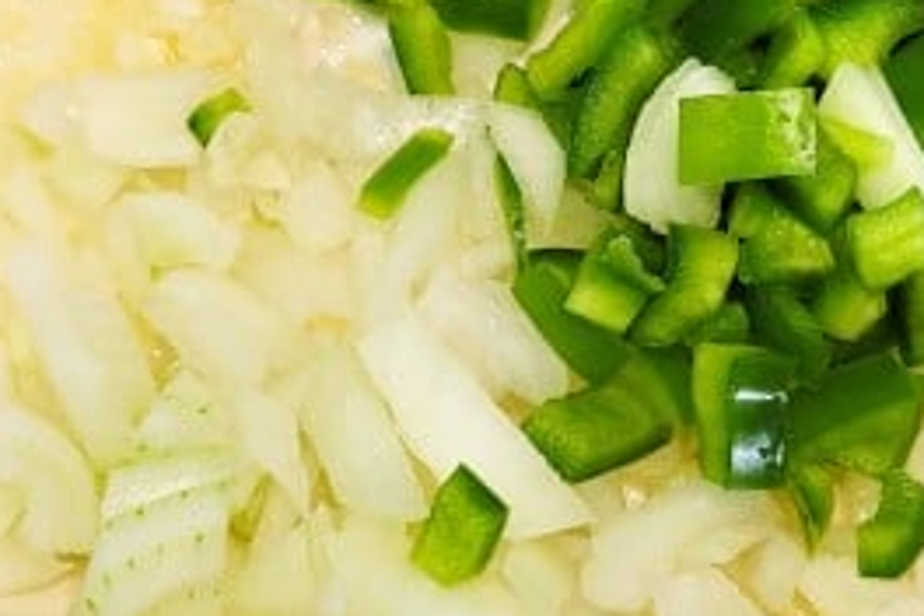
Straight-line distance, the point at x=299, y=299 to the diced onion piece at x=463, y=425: 31 millimetres.
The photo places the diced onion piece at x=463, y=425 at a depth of 367 millimetres.
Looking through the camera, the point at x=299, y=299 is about 386 millimetres away.
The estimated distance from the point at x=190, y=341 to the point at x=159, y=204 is 17 millimetres.
